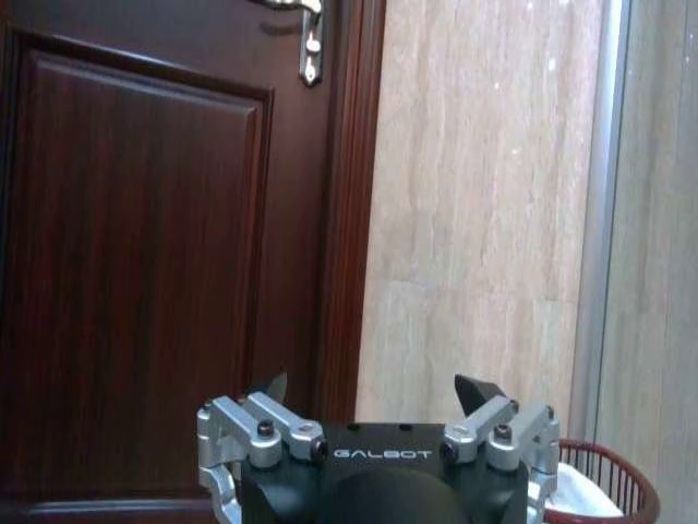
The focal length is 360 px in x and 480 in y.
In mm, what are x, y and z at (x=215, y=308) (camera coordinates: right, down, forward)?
(-292, 65, 722)

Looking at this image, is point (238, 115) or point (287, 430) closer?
point (287, 430)

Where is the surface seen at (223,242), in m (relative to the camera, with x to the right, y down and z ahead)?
(-0.276, -0.036, 0.721)

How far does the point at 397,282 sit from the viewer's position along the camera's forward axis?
2.262 ft

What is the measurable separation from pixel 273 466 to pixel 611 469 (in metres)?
0.763

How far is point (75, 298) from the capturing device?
0.659 m

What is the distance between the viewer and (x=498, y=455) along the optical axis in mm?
124

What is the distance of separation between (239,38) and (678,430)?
1.184m

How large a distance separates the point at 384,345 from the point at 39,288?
2.112 feet

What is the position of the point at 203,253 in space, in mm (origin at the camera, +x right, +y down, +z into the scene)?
(-312, -19, 713)

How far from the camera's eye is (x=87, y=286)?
66.3 cm

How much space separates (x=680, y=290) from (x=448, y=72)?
2.281 ft

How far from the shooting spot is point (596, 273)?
76.5cm

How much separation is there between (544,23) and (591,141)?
0.724ft

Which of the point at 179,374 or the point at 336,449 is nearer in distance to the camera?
the point at 336,449

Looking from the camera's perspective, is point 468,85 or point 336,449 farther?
point 468,85

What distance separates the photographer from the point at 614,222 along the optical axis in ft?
2.505

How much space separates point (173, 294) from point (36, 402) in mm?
279

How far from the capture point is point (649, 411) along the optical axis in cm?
81.7

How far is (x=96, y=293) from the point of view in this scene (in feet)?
2.190

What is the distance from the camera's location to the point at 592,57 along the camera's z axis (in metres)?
0.798
